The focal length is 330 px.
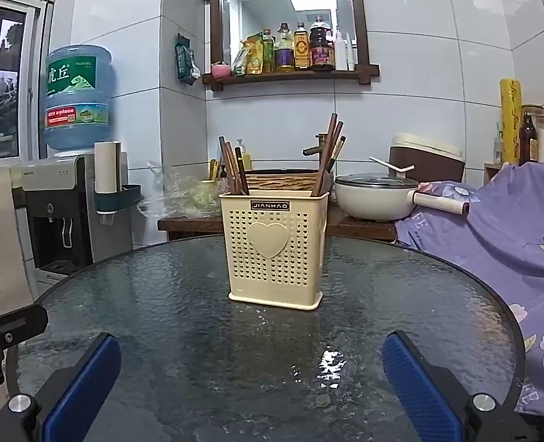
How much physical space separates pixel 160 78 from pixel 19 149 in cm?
62.9

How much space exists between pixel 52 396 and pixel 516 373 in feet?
1.281

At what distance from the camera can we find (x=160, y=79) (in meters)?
1.069

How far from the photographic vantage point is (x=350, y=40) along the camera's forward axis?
1256mm

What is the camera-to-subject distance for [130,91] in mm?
1093

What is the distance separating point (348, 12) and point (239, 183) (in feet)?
4.059

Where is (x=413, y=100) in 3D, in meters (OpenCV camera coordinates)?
(0.615, -0.524, 1.259)

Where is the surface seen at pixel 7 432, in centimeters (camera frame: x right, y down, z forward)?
(-6.4, 5.1, 4.7)

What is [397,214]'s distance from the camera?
0.956 m

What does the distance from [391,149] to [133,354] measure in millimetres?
1148

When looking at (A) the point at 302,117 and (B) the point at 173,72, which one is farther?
(A) the point at 302,117

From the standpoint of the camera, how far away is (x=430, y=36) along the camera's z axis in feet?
3.840

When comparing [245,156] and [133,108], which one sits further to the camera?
[245,156]

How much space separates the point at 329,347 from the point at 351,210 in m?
0.712

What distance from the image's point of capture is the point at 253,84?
139.5 centimetres

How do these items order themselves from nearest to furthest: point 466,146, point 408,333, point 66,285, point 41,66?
1. point 408,333
2. point 66,285
3. point 41,66
4. point 466,146

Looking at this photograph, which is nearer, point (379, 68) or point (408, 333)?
point (408, 333)

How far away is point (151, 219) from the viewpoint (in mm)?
1178

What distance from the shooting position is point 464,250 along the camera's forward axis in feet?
2.584

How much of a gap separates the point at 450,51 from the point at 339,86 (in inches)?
22.12

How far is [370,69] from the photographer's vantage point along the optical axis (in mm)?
1225

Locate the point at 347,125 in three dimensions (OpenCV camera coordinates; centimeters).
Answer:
(32.9, -41.4, 134.6)

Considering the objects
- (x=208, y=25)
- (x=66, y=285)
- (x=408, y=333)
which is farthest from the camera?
(x=208, y=25)
